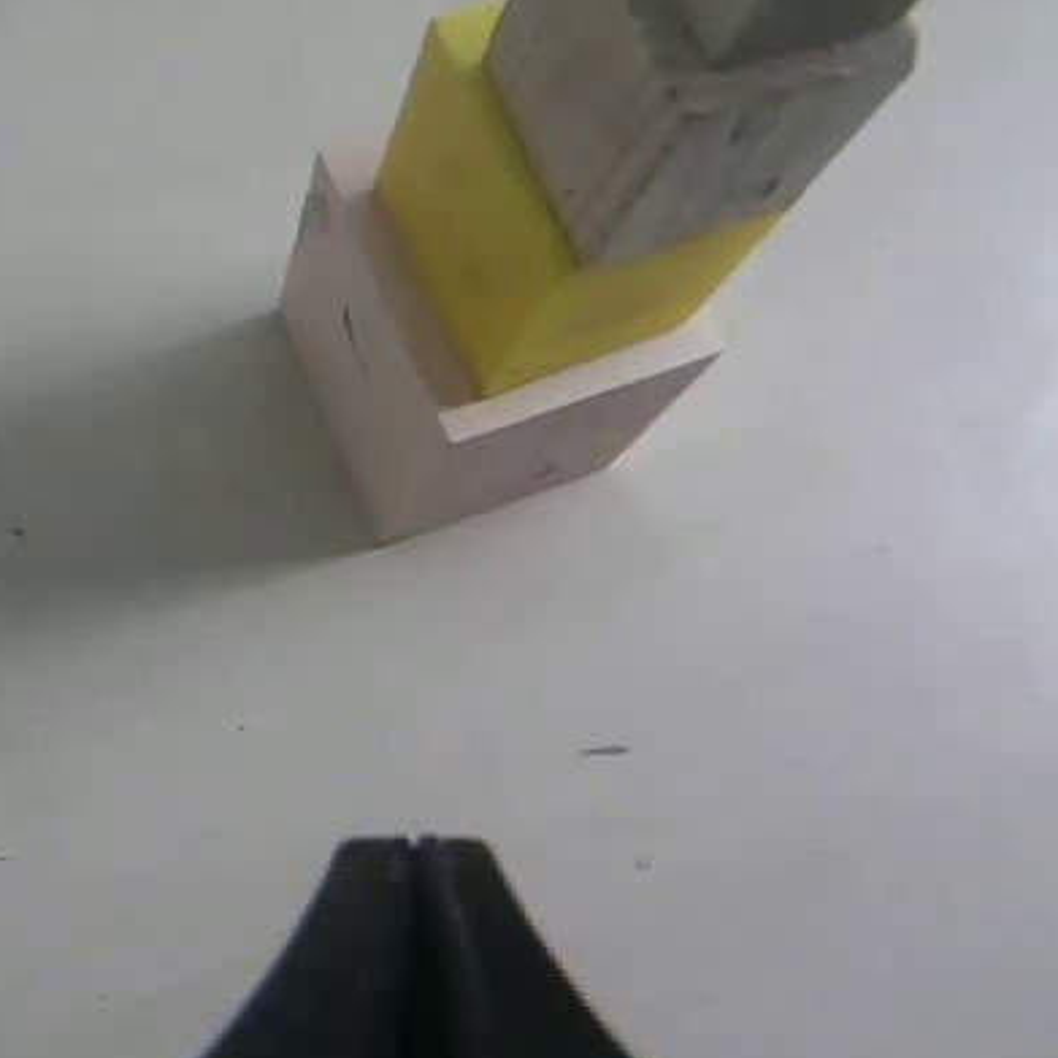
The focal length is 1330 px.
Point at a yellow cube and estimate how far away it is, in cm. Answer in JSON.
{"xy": [529, 312], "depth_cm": 28.1}
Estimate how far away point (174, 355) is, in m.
0.390
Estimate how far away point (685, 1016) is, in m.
0.364
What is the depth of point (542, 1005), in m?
0.087
